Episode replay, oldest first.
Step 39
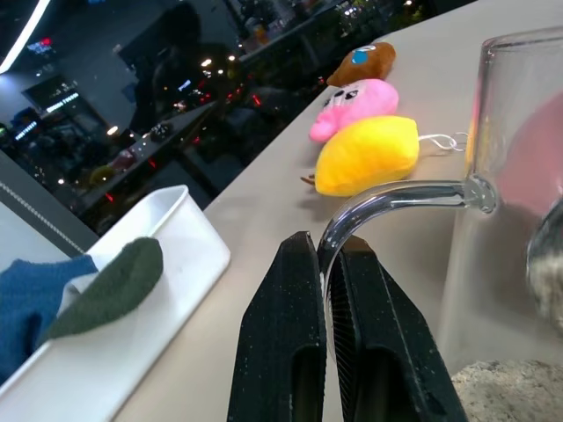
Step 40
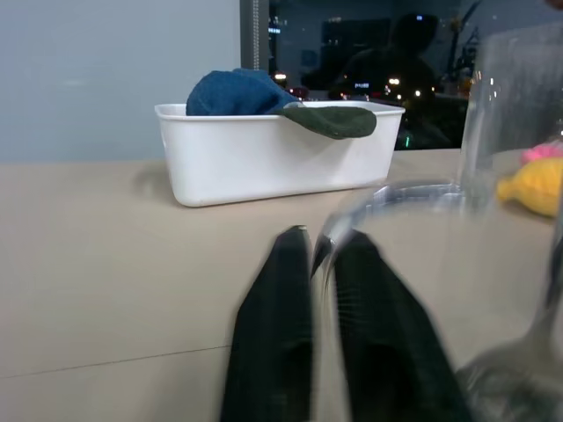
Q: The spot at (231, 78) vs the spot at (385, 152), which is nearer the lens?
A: the spot at (231, 78)
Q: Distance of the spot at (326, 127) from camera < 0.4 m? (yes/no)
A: yes
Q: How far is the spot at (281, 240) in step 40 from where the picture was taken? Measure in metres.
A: approx. 0.084 m
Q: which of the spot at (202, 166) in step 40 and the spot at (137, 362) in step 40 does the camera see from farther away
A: the spot at (202, 166) in step 40
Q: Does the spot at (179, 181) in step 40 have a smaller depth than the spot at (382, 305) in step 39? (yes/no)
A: no
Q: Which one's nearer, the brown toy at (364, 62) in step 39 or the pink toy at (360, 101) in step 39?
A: the pink toy
